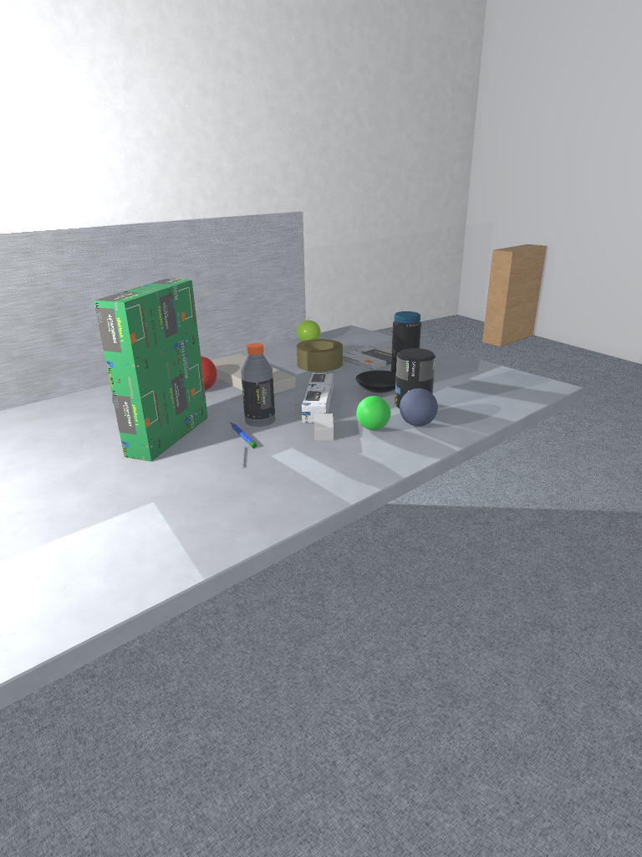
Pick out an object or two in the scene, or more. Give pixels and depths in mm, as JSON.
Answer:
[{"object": "bottle", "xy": [257, 387], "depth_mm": 981}, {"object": "pencil", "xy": [244, 435], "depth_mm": 959}]

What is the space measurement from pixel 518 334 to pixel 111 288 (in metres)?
3.44

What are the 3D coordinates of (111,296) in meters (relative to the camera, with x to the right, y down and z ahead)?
(-0.318, -0.200, 0.823)

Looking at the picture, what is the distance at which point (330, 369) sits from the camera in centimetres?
129.1

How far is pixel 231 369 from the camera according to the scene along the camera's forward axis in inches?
48.63

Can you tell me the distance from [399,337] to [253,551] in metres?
0.68

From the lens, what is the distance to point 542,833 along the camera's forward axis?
1.08 metres

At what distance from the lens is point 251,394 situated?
0.99m

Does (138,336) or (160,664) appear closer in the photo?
(138,336)

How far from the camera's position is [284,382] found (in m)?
1.17

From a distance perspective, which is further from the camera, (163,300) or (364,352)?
(364,352)

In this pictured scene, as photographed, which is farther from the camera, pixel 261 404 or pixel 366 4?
pixel 366 4

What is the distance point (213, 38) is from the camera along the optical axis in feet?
10.25

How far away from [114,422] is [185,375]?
19.7 centimetres

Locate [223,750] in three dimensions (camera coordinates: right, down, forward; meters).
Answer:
(-0.225, 0.742, 1.250)

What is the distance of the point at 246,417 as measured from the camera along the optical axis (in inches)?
40.16

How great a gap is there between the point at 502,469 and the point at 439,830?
155.0 cm

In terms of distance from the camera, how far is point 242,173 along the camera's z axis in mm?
3485
